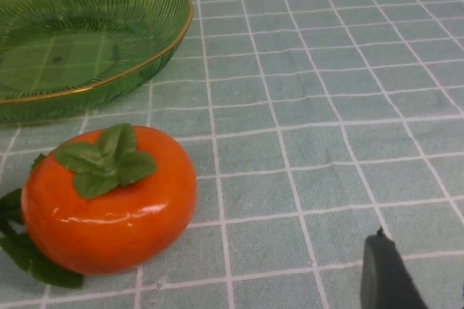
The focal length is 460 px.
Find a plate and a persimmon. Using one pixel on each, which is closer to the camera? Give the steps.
Plate: at (42, 42), depth ≈ 42.1 cm
Persimmon: at (110, 191), depth ≈ 21.4 cm
Compare the depths: 21.4 < 42.1
Answer: persimmon
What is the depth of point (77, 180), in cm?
21.3
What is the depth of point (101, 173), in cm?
21.5
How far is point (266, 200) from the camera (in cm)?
27.9
